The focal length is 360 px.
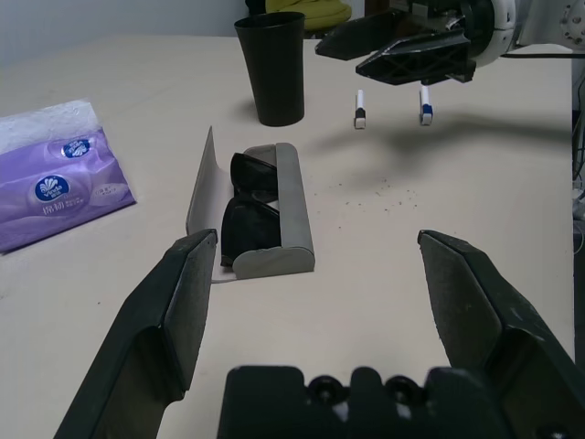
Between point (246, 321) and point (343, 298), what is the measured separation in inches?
2.53

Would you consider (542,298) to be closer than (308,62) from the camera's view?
Yes

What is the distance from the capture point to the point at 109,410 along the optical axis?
63 mm

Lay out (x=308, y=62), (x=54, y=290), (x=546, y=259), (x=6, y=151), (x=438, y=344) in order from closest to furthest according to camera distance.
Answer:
1. (x=438, y=344)
2. (x=546, y=259)
3. (x=54, y=290)
4. (x=6, y=151)
5. (x=308, y=62)

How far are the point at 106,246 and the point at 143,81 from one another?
48.5 cm

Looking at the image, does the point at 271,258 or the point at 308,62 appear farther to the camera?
the point at 308,62

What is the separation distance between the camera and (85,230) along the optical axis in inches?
12.78

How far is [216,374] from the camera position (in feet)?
0.665

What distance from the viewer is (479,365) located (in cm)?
8.3

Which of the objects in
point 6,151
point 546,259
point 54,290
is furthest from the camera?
point 6,151

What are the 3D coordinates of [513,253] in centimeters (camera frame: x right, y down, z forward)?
(15.3, 2.3, 24.6)

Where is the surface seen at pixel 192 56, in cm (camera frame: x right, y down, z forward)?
(-22.4, -36.9, 79.6)

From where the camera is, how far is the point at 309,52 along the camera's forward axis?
715 mm

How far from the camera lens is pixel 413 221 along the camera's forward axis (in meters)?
0.284

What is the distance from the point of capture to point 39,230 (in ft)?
1.021

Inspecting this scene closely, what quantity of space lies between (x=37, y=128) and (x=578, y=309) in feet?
1.414

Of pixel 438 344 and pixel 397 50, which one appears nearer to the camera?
pixel 438 344

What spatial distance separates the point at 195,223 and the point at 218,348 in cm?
9.0

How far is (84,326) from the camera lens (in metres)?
0.239

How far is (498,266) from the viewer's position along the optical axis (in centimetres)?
23.9

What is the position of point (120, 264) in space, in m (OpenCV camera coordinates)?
(-0.137, 0.035, 0.284)

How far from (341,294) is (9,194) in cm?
27.4

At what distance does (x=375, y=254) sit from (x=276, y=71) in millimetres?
254
